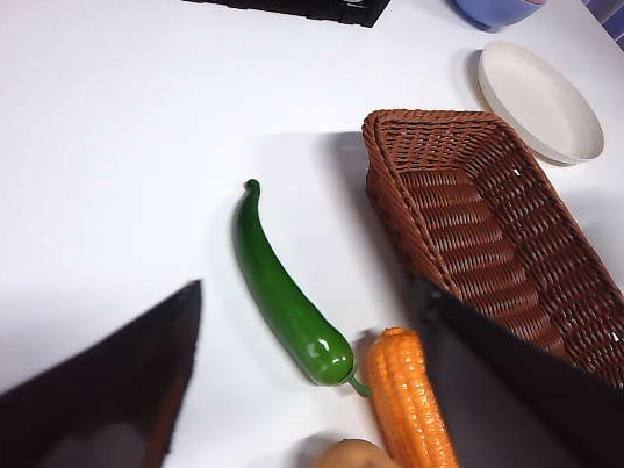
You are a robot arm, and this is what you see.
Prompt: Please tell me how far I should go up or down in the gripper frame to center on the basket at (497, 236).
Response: 0.147 meters down

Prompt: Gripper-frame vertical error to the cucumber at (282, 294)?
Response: 0.116 meters down

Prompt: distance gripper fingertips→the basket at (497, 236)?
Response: 0.415 meters

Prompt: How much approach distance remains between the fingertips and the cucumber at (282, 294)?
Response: 0.188 meters

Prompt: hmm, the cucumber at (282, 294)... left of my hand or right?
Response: Left

